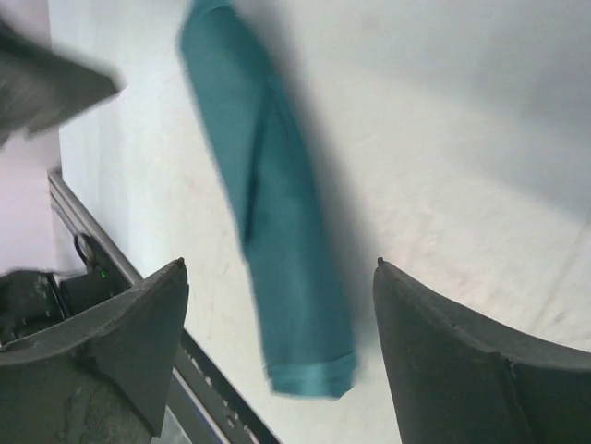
Operator: If I'm looking through this camera, how far away is the surface at (308, 199)?
Robot: The depth is 23.2 centimeters.
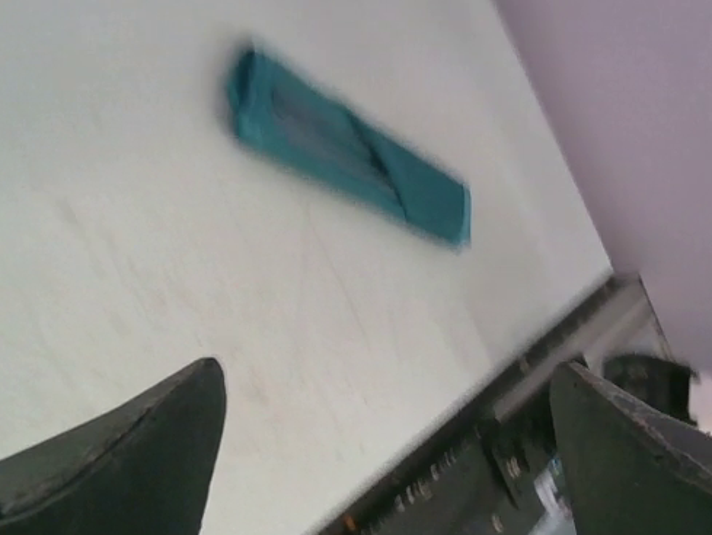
Operator: If I'm looking through this camera, how far away is the surface at (48, 198)?
Robot: The depth is 39.8 centimeters.
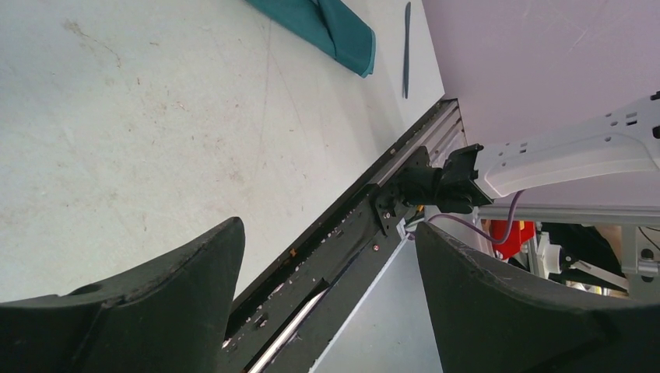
Operator: If I'm looking through this camera, how far away is the surface at (539, 31)?
Robot: The depth is 61.5 centimeters.
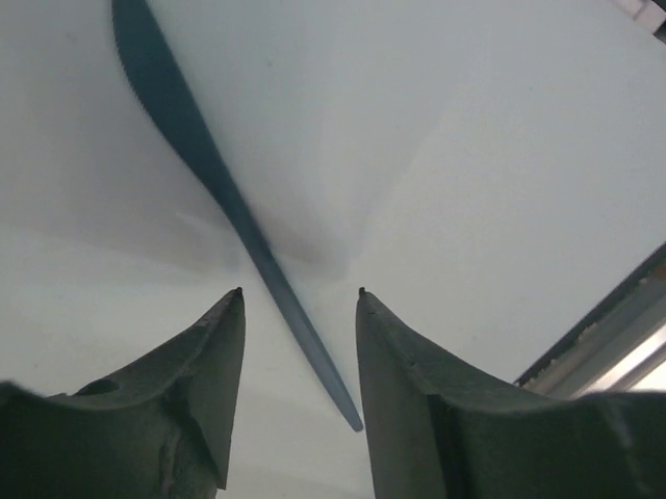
Operator: If I'm looking through this camera, how far away is the surface at (55, 159)?
Robot: The depth is 12.7 centimeters.
